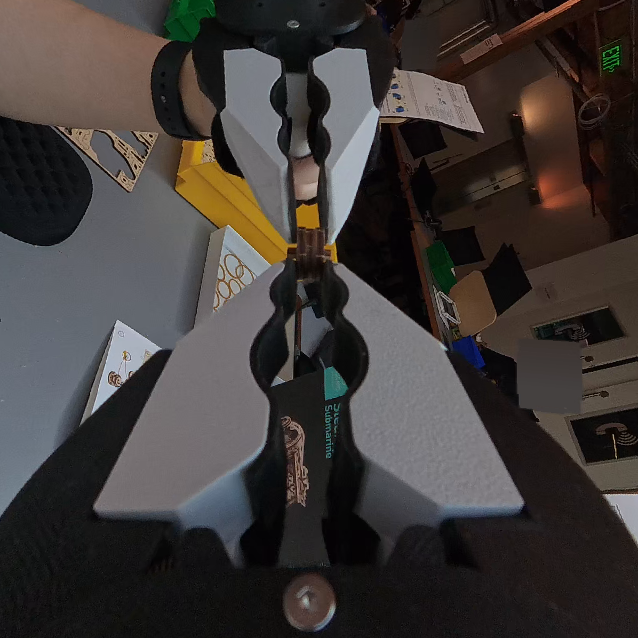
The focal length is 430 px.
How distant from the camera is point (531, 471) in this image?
0.070 m

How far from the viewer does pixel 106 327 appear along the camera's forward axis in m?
0.416

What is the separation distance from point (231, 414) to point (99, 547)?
1.09 inches

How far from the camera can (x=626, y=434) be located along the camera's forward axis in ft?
13.394

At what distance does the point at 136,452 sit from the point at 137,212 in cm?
48.9

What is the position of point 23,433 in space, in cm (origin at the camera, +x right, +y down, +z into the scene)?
(-22.1, 8.5, 32.3)

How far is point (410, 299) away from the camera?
252.0 centimetres

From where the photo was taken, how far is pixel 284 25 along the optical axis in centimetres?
19.0

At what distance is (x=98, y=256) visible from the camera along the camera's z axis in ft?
1.416

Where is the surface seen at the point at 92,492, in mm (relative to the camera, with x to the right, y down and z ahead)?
(-35, 27, 67)

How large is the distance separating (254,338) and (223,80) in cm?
13.1

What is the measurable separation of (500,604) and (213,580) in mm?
34

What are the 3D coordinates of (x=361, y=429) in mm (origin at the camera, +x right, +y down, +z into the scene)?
(8, 20, 77)

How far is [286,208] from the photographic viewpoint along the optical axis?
15.1 centimetres

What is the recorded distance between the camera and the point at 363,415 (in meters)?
0.080

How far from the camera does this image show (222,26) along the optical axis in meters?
0.194
